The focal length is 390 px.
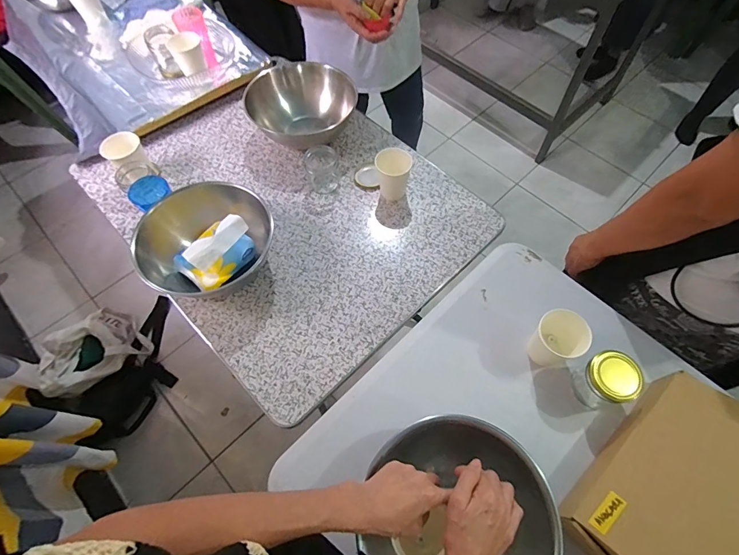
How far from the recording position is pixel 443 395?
613 mm

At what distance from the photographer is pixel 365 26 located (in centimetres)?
89.8

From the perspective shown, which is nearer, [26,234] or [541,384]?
[541,384]

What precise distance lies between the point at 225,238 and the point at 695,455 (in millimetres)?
738

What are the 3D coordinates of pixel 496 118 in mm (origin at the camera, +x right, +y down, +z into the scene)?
(599, -742, 1819)

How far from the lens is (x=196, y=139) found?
93.4cm

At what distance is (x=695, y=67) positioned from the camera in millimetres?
1861

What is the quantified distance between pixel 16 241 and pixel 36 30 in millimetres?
838

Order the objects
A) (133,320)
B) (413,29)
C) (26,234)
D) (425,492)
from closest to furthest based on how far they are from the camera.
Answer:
(425,492) < (413,29) < (133,320) < (26,234)

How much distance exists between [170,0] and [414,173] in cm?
86.9

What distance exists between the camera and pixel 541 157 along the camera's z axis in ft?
5.384

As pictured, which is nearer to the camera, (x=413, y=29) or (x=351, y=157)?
(x=351, y=157)

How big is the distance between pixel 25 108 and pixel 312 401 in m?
1.910

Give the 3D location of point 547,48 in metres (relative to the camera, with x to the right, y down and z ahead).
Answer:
(0.918, -1.168, 1.978)

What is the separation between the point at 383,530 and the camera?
1.320ft

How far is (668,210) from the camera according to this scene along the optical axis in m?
0.512

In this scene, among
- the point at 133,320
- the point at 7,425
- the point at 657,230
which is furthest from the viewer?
the point at 133,320

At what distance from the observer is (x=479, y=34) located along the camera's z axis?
207.9cm

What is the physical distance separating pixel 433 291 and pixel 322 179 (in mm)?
351

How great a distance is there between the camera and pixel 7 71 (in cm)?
153.2

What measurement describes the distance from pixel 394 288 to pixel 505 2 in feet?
6.646

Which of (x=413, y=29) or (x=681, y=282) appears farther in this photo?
(x=413, y=29)

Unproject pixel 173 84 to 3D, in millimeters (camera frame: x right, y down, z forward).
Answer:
(-451, -446, 946)
